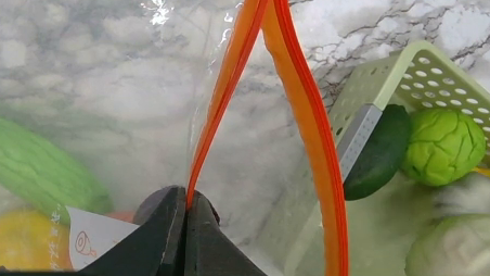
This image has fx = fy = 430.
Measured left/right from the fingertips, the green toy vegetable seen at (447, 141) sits 21.1 cm right.
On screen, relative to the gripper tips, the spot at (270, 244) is lower.
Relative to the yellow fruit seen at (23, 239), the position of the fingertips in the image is higher.
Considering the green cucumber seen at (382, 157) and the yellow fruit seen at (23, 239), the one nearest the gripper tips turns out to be the yellow fruit.
